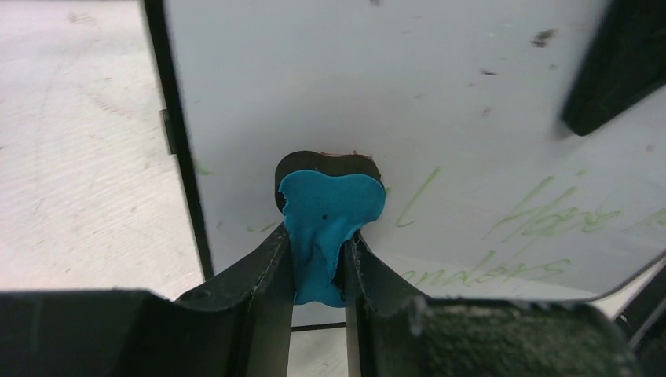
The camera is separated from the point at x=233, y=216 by one hundred thirty-nine millimetres.
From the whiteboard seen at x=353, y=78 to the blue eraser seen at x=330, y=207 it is forty-three millimetres.
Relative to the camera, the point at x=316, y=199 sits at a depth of one hundred sixteen millimetres.
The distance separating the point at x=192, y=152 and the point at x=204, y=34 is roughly forty-one millimetres.
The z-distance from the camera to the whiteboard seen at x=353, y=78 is one hundred six millimetres.
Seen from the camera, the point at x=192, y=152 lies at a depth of one hundred eighteen millimetres.
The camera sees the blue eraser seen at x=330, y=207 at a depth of one hundred eighteen millimetres.
